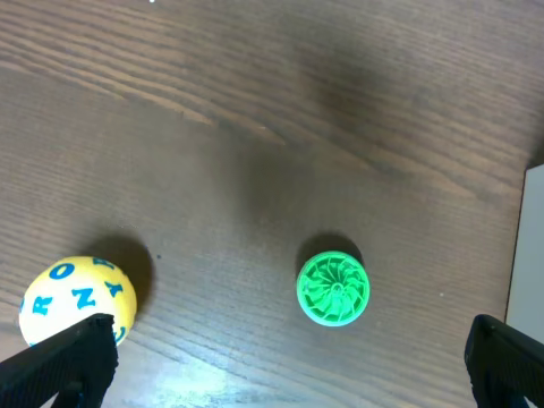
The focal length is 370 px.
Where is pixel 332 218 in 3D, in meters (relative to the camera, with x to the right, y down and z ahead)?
(0.048, 0.011, 0.290)

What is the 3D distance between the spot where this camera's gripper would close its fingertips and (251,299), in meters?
0.189

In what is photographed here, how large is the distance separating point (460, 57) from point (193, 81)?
0.765 ft

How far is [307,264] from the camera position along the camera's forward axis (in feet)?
0.859

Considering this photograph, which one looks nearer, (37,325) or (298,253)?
(37,325)

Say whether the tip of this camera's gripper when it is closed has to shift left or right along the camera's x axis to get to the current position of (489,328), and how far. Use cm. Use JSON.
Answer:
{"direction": "right", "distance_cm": 5.0}

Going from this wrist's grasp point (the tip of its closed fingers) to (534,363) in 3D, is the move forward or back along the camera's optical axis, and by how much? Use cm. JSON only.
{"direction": "back", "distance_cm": 2.5}

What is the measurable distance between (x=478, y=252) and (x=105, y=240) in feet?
0.960

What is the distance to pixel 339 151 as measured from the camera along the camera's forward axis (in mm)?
300

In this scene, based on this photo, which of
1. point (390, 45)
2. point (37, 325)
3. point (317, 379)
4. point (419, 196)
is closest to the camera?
point (37, 325)

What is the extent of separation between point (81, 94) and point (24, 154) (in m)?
0.064

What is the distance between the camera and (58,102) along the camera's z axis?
0.301m

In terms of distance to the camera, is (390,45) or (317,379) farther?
(390,45)

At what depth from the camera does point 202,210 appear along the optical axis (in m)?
0.289

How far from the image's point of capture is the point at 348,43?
316mm

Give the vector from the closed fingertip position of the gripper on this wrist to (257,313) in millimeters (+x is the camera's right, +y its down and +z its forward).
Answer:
(-13, 48, 182)

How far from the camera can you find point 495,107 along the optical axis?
1.015 feet

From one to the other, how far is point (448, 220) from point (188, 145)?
0.218m

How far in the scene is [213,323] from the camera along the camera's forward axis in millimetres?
275

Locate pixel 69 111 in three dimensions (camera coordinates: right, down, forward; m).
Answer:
(-0.162, -0.074, 0.300)

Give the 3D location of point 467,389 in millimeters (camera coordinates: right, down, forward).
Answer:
(148, 141, 271)

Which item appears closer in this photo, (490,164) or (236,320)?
(236,320)

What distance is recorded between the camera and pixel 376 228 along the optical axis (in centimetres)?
29.0

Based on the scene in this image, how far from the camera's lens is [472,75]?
0.314 metres

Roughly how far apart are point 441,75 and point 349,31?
0.291ft

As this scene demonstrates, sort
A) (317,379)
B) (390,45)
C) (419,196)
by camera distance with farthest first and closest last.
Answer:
(390,45) > (419,196) > (317,379)

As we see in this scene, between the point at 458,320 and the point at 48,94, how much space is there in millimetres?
372
